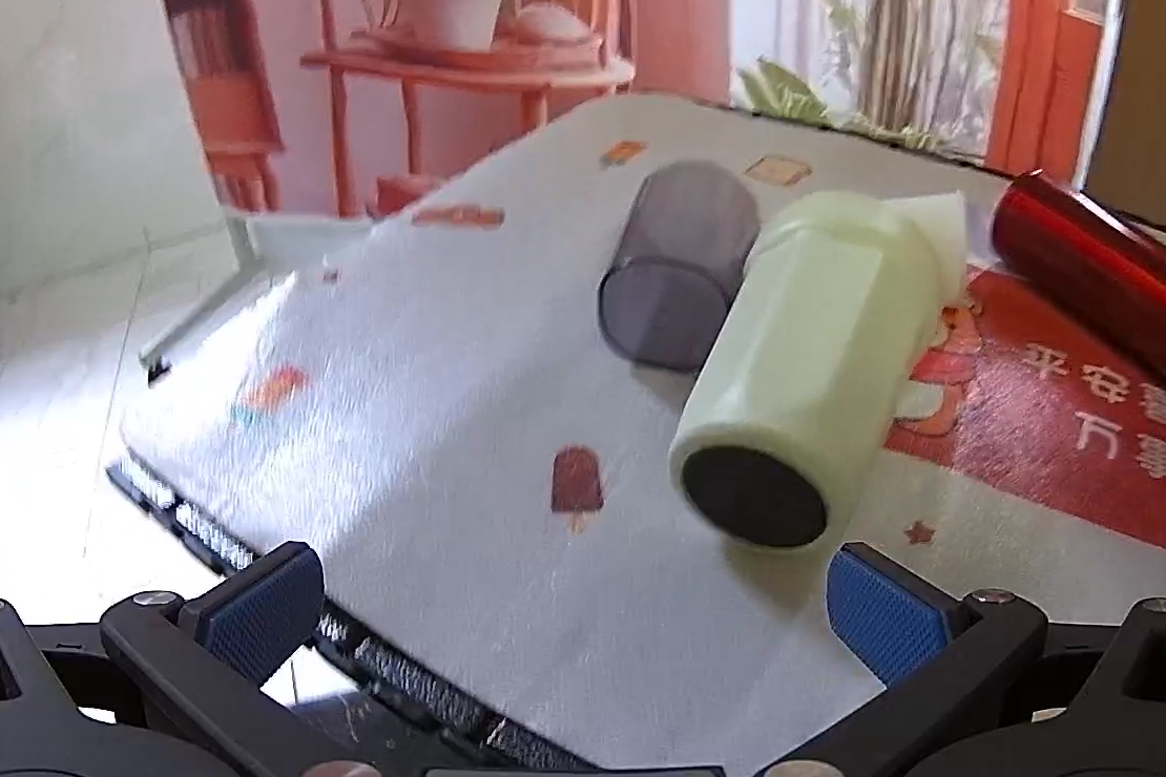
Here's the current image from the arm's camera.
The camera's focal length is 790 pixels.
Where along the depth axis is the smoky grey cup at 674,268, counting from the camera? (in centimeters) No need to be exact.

Depth: 34 centimeters.

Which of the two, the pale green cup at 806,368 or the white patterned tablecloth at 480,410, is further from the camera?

It's the white patterned tablecloth.

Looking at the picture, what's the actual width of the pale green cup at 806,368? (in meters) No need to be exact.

Around 0.08 meters, I'd say.

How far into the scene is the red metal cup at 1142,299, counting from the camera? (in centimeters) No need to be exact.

About 34 centimeters from the camera.

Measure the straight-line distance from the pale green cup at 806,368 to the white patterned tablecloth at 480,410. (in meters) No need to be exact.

My estimate is 0.16 meters.

